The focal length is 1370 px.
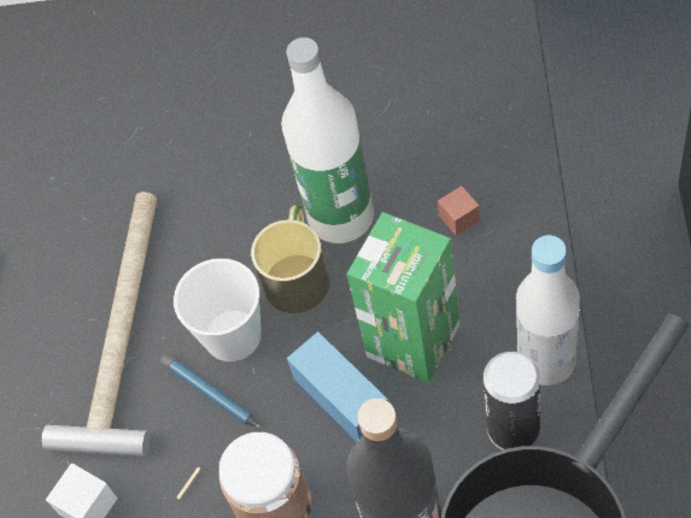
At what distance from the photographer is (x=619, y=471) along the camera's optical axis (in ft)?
6.716

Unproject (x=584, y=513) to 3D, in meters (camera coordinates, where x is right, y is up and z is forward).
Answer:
(0.234, -0.250, 1.354)

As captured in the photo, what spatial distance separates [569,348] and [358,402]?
0.217 meters

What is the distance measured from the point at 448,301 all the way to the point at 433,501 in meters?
0.233

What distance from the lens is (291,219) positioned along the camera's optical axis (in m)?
1.487

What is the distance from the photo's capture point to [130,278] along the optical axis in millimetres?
1524

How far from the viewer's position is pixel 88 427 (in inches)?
56.76

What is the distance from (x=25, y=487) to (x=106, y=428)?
0.106m

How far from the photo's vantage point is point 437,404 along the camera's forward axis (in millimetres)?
1433

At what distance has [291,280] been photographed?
1.441m

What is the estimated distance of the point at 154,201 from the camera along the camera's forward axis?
1581 millimetres

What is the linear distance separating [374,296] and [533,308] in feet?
0.497

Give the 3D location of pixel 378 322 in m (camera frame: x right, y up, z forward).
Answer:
(0.032, -0.063, 1.371)

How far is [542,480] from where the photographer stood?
1358mm

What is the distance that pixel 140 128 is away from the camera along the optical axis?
5.432 feet

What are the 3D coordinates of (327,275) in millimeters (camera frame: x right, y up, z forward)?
(-20, -18, 1504)
